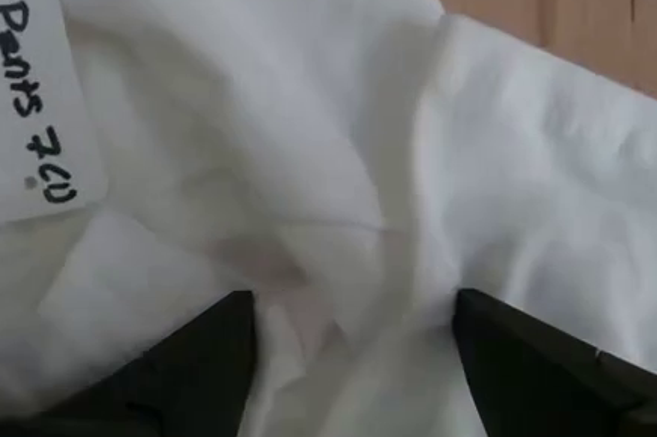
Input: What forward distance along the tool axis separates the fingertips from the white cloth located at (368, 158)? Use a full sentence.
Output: The gripper's remaining advance to be level with the white cloth is 7 mm.
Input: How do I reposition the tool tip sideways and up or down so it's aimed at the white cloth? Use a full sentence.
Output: In the wrist camera view, aligning the jaws with the white cloth takes a move of 1 mm right and 33 mm up.
